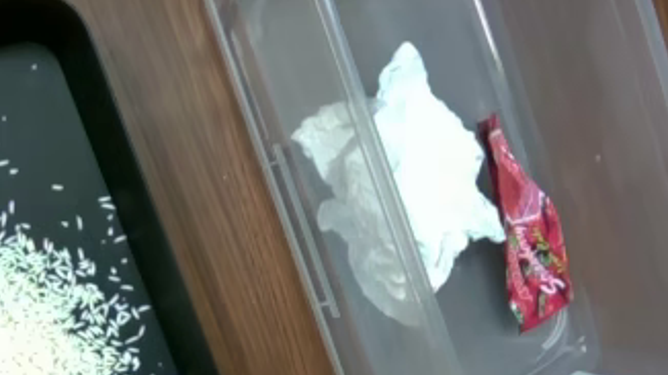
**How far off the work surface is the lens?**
~34.7 cm

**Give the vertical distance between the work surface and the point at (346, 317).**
~0.0 cm

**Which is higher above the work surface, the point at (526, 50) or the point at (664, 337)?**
the point at (664, 337)

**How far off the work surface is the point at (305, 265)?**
~0.0 cm

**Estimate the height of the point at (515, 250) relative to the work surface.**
~1.8 cm

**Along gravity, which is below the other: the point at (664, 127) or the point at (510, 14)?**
the point at (510, 14)

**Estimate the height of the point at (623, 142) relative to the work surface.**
~7.0 cm

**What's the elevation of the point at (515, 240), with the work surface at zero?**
~1.9 cm

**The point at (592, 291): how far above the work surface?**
~2.1 cm

